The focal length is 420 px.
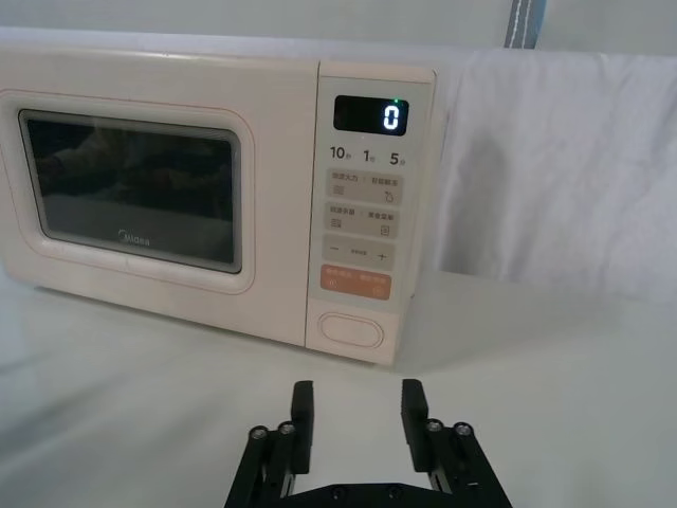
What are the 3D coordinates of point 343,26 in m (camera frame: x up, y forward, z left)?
(0.359, 0.646, -0.009)

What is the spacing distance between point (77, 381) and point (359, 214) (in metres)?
0.265

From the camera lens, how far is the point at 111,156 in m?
0.364

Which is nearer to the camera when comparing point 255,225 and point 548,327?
point 255,225

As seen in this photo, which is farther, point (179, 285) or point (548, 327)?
point (548, 327)

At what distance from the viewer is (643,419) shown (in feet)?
1.134

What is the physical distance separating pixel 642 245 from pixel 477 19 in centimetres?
40.5

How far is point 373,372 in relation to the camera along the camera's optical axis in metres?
0.377

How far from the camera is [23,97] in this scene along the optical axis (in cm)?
35.6

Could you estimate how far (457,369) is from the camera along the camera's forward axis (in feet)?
1.278

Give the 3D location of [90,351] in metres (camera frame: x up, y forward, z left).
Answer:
(-0.085, 0.371, 0.222)

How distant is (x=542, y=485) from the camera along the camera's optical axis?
0.920 feet

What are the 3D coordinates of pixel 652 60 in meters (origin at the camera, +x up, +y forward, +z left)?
(0.247, 0.520, -0.396)

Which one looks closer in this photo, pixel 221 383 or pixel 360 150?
pixel 360 150

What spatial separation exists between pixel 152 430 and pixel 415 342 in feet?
0.824

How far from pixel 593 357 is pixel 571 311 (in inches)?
3.76

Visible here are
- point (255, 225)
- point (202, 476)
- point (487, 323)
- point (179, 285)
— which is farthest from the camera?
point (487, 323)

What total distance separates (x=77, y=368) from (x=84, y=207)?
5.93 inches

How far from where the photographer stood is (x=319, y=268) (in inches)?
13.63

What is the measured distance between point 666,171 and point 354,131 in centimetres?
50.3

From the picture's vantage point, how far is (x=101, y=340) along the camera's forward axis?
388 millimetres

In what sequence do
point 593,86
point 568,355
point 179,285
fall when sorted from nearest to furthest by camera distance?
point 179,285, point 568,355, point 593,86

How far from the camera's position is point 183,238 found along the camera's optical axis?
15.02 inches
